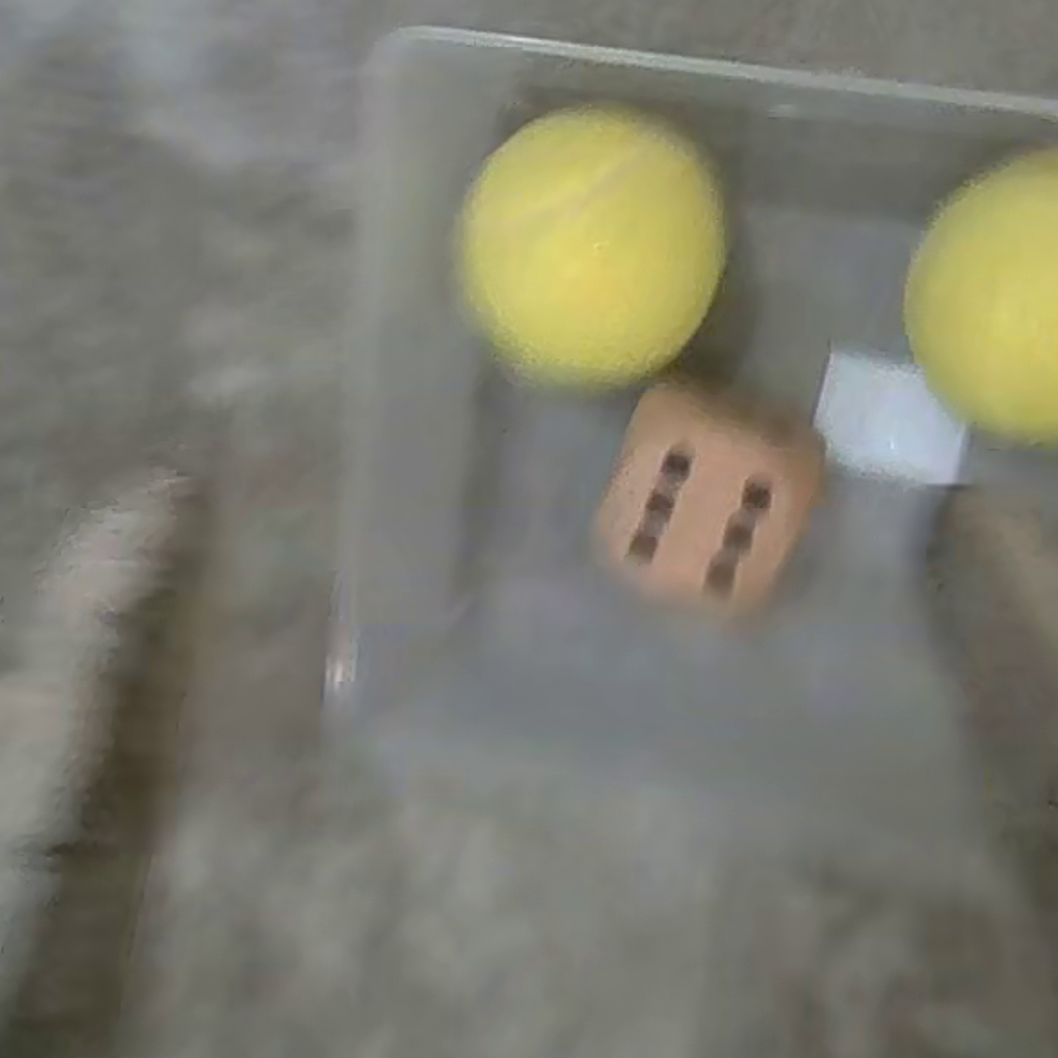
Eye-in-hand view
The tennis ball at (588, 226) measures 0.068 meters across.
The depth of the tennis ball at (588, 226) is 0.279 meters.
